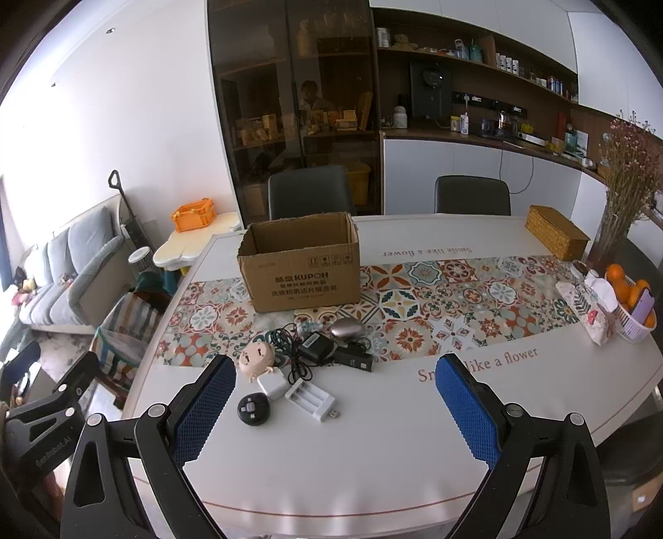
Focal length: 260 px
The camera sees the spot at pixel (433, 314) at a depth of 50.7 cm.
The estimated depth of the spot at pixel (308, 260) from the camera is 46.1 cm.
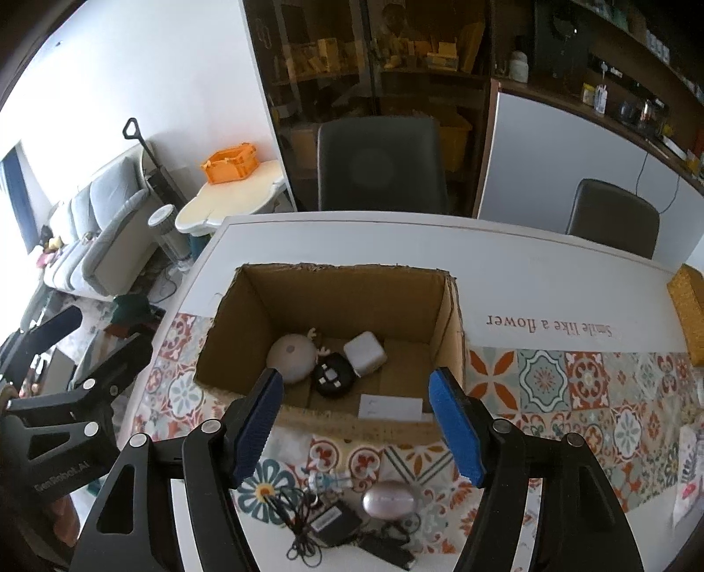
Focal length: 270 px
The camera sees the spot at pixel (214, 174) at a depth of 125.3 cm.
The estimated depth of the spot at pixel (354, 396) from the camera is 33.3 cm.
